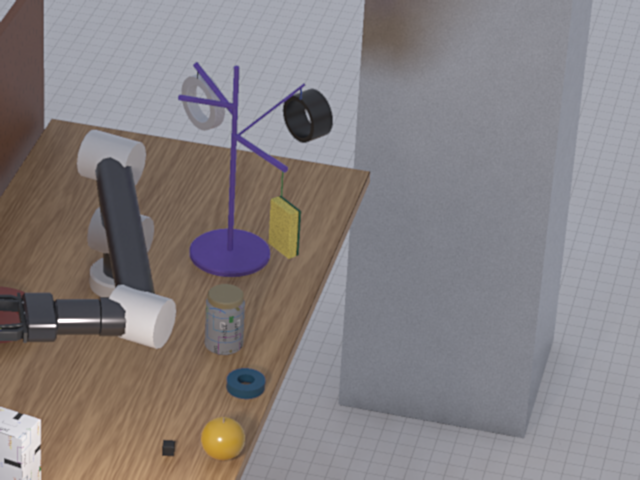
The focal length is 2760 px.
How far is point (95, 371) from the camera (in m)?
5.049
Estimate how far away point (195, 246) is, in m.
5.391
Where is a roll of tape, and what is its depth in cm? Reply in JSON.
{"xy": [315, 112], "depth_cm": 531.0}
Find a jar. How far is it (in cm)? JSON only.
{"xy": [224, 319], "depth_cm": 506.1}
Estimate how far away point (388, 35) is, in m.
5.798
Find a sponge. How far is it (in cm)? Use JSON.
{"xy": [284, 227], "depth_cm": 515.8}
